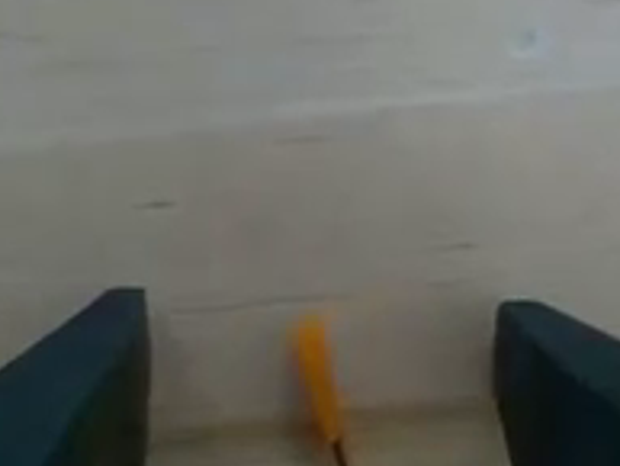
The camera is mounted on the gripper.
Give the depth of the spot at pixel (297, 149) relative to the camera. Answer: around 11 cm
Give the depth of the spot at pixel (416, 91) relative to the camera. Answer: around 11 cm
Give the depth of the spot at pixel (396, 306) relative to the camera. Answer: around 11 cm
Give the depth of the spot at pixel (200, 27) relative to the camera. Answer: around 11 cm
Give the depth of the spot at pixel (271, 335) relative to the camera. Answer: around 11 cm
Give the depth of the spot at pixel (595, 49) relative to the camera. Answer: around 11 cm
